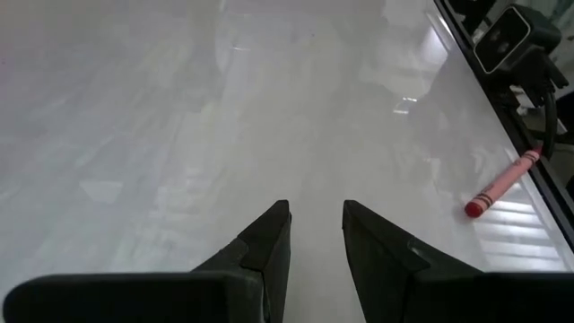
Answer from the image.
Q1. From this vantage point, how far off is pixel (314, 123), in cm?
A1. Approximately 19.5 cm.

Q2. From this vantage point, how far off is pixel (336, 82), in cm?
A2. Approximately 22.7 cm.

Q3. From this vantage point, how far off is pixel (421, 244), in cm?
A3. Approximately 7.1 cm.

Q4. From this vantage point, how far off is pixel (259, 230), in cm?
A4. Approximately 8.0 cm.

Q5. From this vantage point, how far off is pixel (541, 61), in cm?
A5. Approximately 21.1 cm.

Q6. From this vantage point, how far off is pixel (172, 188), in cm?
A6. Approximately 14.7 cm.

